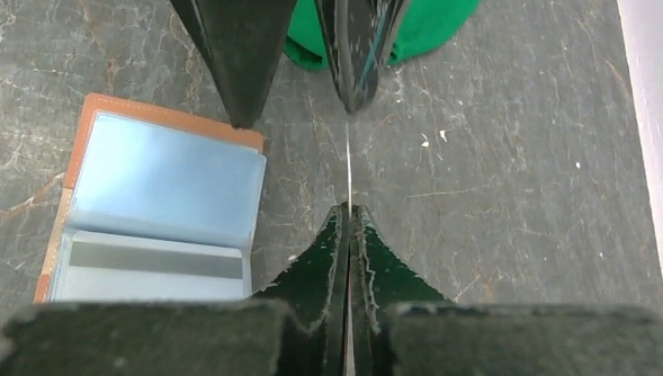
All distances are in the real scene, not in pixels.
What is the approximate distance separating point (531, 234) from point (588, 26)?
35.4cm

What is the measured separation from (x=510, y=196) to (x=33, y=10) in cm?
38.9

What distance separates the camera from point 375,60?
0.556 ft

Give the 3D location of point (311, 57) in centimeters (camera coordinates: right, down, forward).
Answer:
(-1.4, -9.6, 35.5)

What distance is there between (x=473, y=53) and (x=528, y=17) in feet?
0.439

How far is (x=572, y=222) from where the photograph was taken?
0.487m

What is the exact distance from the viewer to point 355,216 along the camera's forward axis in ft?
0.433

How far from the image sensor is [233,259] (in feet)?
0.912

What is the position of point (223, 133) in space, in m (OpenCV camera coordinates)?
(-0.067, -0.034, 0.304)

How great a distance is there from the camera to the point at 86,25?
0.928ft

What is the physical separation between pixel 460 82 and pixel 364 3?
31.2 cm

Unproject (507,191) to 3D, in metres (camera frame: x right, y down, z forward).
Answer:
(0.163, 0.003, 0.443)

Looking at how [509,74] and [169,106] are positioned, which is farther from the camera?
[509,74]

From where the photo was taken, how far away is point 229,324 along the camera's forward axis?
0.112 ft

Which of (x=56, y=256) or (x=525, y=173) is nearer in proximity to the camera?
(x=56, y=256)

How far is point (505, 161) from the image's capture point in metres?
0.455

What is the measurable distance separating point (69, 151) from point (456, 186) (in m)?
0.287

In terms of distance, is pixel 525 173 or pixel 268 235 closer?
pixel 268 235

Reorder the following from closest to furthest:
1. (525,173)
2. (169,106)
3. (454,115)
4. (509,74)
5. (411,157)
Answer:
(169,106) < (411,157) < (454,115) < (525,173) < (509,74)

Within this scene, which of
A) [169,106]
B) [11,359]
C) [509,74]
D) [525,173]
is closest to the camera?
[11,359]

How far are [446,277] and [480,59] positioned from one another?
0.230 m

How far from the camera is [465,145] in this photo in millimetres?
430

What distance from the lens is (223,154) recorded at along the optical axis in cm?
28.6
